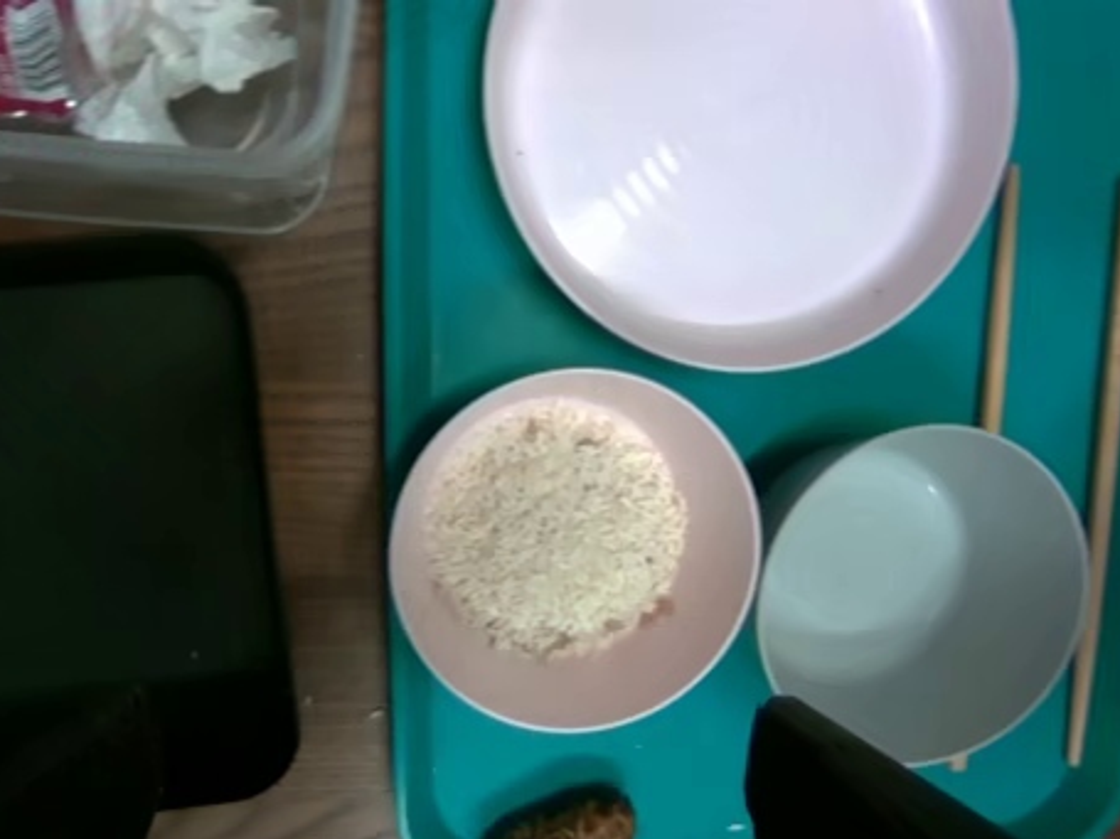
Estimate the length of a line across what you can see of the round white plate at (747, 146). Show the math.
True size ≈ 17.7 cm
Opposite edges: (500, 185), (995, 185)
Apparent size = 995 − 500 = 495 px
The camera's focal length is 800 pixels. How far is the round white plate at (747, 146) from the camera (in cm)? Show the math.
Distance = focal length × true size / apparent size = 800 × 17.7 / 495 = 28.6 cm
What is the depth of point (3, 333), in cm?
27.3
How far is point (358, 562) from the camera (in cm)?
29.9
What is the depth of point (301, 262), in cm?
28.2
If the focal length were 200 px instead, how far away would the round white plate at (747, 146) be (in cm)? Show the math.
Distance = focal length × true size / apparent size = 200 × 17.7 / 495 = 7.2 cm
